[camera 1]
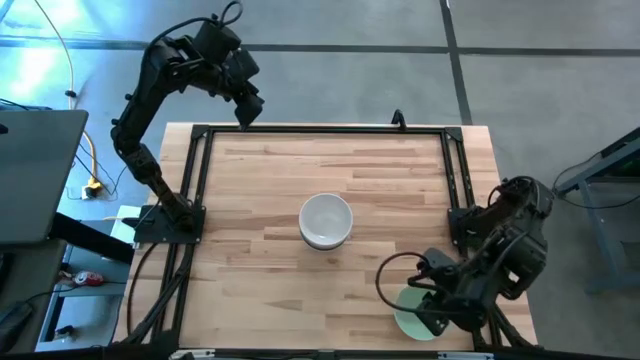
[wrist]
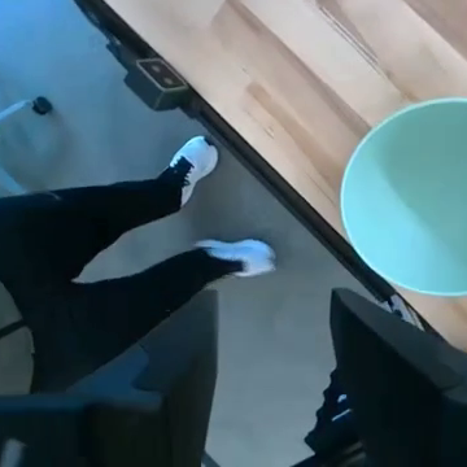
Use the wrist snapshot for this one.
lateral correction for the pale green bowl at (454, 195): right
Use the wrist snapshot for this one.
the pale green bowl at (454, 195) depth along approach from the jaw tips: 26.2 cm
